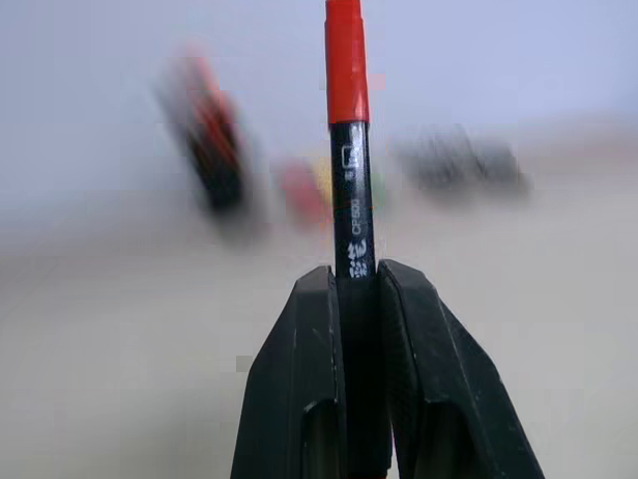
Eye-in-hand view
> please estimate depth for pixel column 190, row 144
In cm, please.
47.7 cm.
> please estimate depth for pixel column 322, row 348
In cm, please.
6.7 cm.
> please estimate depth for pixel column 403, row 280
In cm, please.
8.3 cm.
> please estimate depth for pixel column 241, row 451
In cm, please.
5.6 cm.
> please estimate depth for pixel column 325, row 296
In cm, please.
8.0 cm.
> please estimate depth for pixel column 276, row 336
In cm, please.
7.2 cm.
